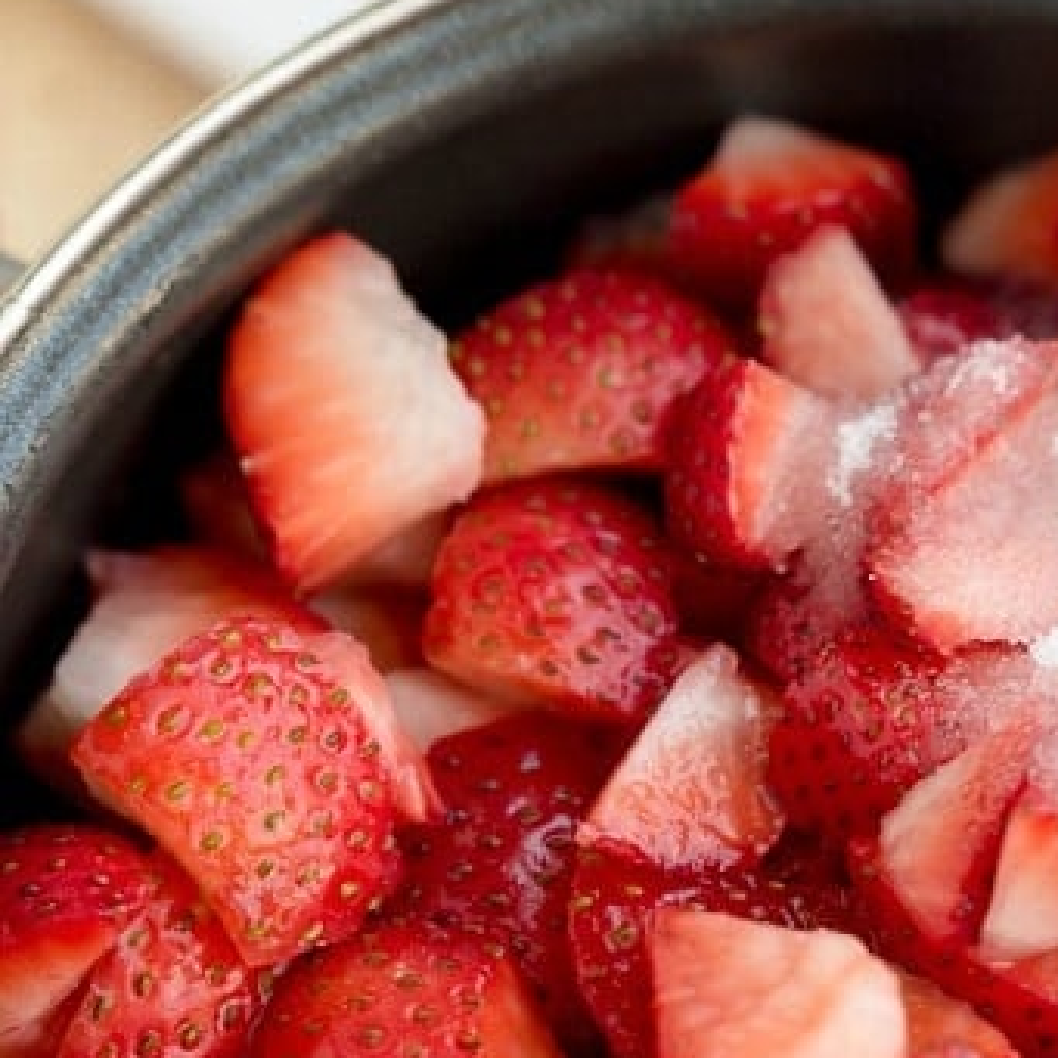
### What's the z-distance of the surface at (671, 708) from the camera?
I'd estimate 40.3 centimeters.

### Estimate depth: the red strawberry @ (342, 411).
Depth: 41.3 centimeters.

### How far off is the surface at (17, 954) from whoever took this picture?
Depth: 38.4 centimeters.

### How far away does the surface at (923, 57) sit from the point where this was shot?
Looks like 43.3 centimeters.

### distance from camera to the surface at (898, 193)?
Around 43.9 centimeters.

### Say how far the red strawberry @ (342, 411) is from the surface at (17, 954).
Around 5.8 centimeters, point to point.

